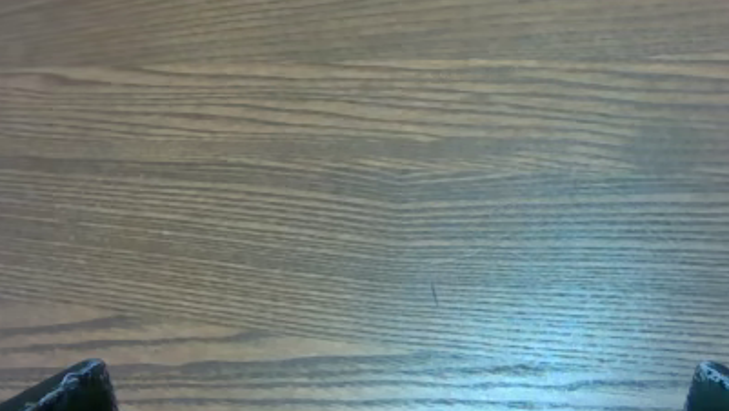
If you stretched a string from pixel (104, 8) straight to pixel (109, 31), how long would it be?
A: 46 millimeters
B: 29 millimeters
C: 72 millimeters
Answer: B
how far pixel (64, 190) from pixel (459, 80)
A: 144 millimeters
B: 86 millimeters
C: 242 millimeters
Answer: C
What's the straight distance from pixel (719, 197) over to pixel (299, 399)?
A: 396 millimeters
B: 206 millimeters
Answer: B
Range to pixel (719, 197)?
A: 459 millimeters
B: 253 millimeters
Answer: B
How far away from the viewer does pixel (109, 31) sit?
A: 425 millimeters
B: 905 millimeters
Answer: A
